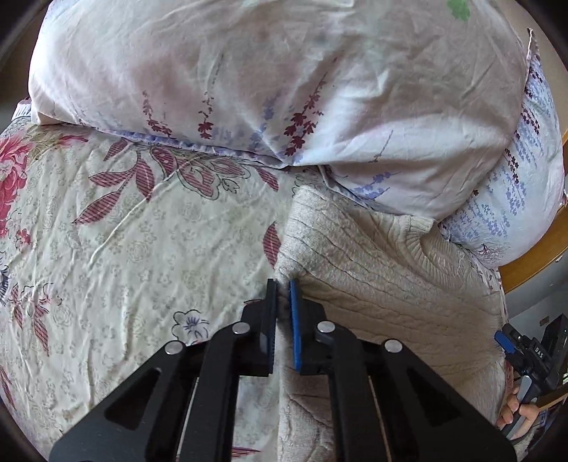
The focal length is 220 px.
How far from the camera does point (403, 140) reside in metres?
0.12

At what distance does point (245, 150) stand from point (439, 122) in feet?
0.49

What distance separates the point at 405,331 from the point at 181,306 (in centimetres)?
15.8

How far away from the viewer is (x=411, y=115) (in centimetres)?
11.2

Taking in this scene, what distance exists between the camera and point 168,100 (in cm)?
10.0

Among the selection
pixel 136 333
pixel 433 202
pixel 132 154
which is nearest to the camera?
pixel 136 333

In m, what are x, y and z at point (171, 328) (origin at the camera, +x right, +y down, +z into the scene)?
(-0.056, 0.048, 0.091)

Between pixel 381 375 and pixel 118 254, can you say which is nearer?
pixel 381 375

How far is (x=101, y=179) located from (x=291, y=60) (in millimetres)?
141

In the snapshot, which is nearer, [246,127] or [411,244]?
[246,127]

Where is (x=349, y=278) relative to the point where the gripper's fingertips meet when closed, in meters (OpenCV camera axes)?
(0.043, -0.005, 0.004)

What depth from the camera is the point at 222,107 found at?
11.2cm

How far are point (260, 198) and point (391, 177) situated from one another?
109 mm

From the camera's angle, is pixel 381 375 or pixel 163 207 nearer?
pixel 381 375

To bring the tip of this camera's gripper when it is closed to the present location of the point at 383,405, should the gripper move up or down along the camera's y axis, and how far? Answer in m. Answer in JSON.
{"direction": "down", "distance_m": 0.023}

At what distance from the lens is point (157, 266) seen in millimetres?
103

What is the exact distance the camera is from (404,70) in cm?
8.7

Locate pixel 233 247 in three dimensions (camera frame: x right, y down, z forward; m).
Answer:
(-0.030, 0.009, 0.128)

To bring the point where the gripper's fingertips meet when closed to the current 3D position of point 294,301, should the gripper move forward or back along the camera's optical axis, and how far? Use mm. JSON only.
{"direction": "back", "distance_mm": 33}

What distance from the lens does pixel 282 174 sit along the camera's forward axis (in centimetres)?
17.4

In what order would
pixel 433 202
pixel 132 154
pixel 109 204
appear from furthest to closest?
pixel 433 202, pixel 132 154, pixel 109 204

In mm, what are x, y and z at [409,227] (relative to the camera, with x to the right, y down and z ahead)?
(122, -4, 185)

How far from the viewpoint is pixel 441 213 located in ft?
0.61

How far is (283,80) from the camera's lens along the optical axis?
99mm

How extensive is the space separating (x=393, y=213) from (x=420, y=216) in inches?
1.21

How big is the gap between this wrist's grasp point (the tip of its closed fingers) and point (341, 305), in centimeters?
3.8

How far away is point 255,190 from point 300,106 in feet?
0.22
